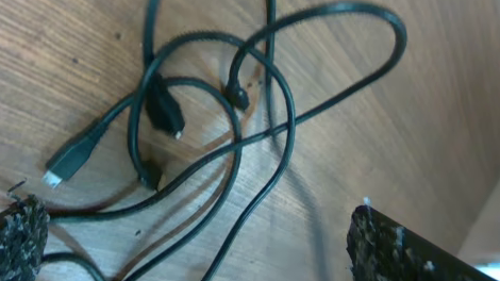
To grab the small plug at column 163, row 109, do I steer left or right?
left
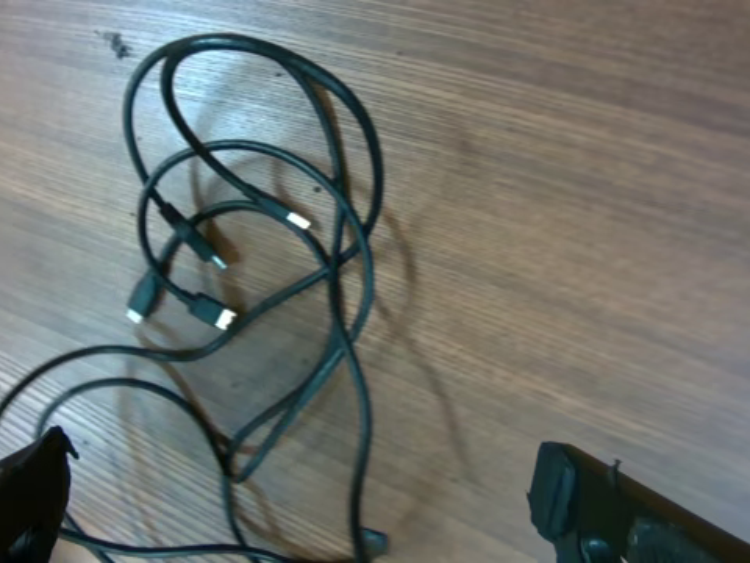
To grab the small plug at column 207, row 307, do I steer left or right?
left
